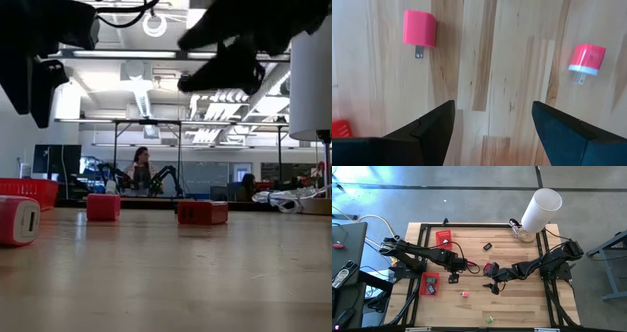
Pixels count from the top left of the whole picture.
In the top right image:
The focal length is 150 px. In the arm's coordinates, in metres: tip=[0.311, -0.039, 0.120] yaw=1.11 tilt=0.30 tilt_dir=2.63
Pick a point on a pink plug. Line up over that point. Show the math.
Pink plug: at (420, 29)
Where the gripper would land: (486, 93)
Error right in the image ≈ -0.079 m
Error up in the image ≈ 0.081 m
Image right, in the arm's axes = (cos(yaw), sin(yaw)) = (cos(1.11), sin(1.11)) = (0.445, 0.896)
Image up, in the arm's axes = (-sin(yaw), cos(yaw)) = (-0.896, 0.445)
Move = error right * image right + error up * image up = -0.079 * (0.445, 0.896) + 0.081 * (-0.896, 0.445) = (-0.108, -0.035) m
Target = tip + move = (0.311, -0.039) + (-0.108, -0.035) = (0.203, -0.074) m
Distance to move = sqrt((-0.108)^2 + (-0.035)^2) = 0.114 m
Lined up already (within 0.02 m)? 0.114 >= 0.02, so no
